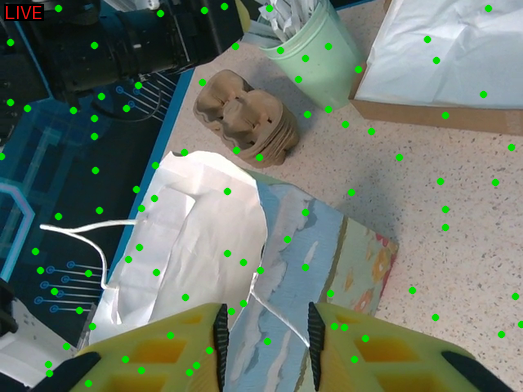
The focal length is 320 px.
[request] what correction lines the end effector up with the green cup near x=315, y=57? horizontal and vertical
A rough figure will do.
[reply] You point straight at the green cup near x=315, y=57 after moving 66 mm to the right and 54 mm up.
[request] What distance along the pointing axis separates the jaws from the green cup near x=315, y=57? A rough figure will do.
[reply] Along where the gripper points, the separation between its tips and the green cup near x=315, y=57 is 391 mm.
